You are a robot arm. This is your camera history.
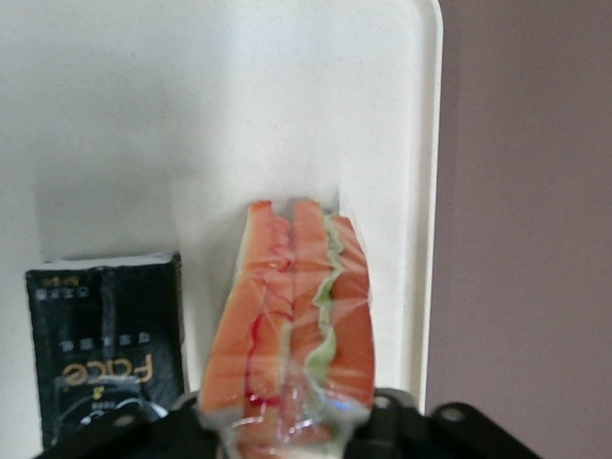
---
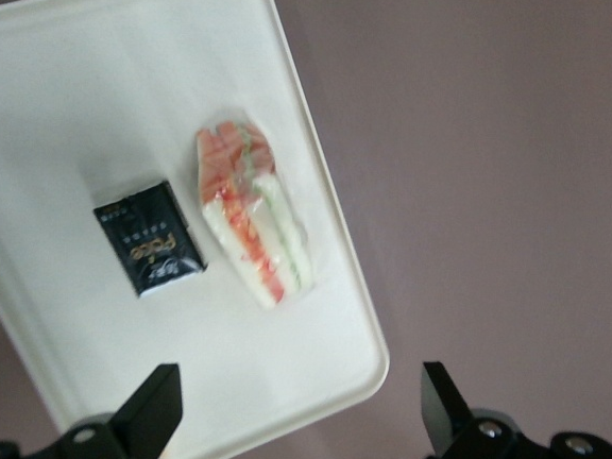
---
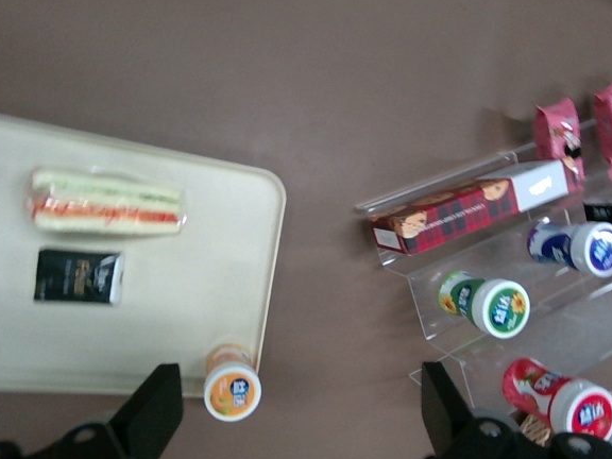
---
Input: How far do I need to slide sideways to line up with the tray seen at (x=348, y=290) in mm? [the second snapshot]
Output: 25 right
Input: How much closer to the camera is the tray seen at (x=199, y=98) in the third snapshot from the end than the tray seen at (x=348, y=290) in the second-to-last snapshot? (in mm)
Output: 180
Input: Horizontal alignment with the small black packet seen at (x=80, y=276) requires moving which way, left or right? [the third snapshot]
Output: left
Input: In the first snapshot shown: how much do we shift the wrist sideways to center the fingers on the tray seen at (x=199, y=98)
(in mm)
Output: 50 left
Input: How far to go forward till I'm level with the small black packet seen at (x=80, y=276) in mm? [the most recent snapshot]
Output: 248
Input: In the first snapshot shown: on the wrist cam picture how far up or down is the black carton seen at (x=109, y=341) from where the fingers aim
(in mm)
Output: 8 up
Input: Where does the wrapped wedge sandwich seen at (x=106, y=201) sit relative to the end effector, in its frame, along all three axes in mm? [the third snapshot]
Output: 200 left / 47 up / 230 forward
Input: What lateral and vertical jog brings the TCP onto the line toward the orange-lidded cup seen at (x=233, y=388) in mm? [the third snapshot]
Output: 87 left / 137 down
